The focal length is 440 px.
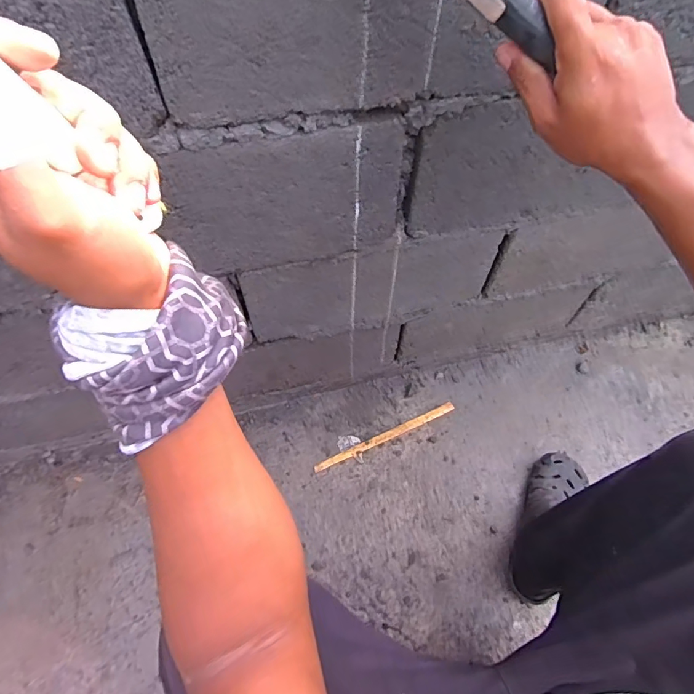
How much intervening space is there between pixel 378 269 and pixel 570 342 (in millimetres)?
667

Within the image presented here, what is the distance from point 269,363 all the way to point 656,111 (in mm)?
672

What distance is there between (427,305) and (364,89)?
43.3 centimetres

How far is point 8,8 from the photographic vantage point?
30.3 centimetres

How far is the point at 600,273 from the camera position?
880 millimetres

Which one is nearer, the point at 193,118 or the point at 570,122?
the point at 570,122

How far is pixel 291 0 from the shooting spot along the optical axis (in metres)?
0.341

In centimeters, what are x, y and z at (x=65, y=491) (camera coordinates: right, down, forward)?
(-57.2, 29.3, 90.4)

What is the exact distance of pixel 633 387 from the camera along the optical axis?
3.485 feet

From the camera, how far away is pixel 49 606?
2.642 feet

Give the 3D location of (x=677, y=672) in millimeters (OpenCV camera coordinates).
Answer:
(307, 303, 414)

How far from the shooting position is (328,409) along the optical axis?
3.304 feet

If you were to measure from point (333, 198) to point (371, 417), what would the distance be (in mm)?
583

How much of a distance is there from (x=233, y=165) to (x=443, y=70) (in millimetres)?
224

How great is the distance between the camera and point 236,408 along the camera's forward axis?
94.6cm

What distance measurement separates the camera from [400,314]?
2.622 feet

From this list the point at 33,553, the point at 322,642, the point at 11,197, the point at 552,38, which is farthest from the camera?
the point at 33,553

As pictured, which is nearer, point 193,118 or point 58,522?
point 193,118

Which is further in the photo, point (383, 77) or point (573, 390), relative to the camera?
point (573, 390)

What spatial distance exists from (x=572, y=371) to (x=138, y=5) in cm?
106.4

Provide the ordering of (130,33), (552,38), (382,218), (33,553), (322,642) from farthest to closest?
(33,553) → (382,218) → (322,642) → (130,33) → (552,38)

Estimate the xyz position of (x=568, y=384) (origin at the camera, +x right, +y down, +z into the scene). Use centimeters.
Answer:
(52.7, 8.8, 105.5)

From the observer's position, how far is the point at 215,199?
0.484 meters
